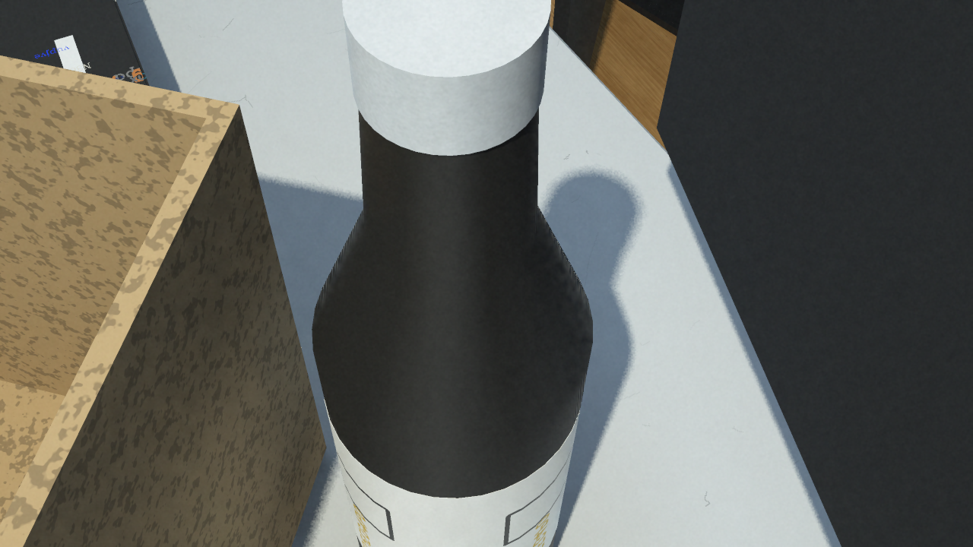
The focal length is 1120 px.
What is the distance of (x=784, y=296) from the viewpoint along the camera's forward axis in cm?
27.0

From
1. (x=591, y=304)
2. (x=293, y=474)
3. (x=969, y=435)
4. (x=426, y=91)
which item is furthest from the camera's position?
(x=591, y=304)

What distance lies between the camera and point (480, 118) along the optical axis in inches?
6.34

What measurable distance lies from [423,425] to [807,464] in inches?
4.37

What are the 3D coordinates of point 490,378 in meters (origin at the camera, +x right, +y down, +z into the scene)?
(0.001, 0.020, 0.212)

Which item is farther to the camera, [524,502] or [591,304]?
[591,304]

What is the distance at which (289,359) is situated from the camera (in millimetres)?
305

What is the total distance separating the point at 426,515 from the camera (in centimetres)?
25.2

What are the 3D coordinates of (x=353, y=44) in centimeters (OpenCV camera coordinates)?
(-1.9, -3.2, 15.8)

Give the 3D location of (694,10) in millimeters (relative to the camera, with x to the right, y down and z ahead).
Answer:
(54, -68, 289)

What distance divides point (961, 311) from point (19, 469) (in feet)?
0.959

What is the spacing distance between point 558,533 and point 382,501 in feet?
0.380

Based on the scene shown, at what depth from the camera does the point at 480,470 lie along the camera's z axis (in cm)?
23.1

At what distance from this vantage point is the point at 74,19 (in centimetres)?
42.9

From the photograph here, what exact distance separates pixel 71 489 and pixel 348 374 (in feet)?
0.184

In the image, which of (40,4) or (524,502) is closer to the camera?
(524,502)

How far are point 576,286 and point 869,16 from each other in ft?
0.250

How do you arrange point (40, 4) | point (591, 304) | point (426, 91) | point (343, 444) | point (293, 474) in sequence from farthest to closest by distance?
point (40, 4), point (591, 304), point (293, 474), point (343, 444), point (426, 91)

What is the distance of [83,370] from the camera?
0.194 metres

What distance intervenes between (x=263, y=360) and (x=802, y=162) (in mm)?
138

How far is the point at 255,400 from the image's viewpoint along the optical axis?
281 mm

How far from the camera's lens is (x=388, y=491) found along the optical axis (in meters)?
0.247
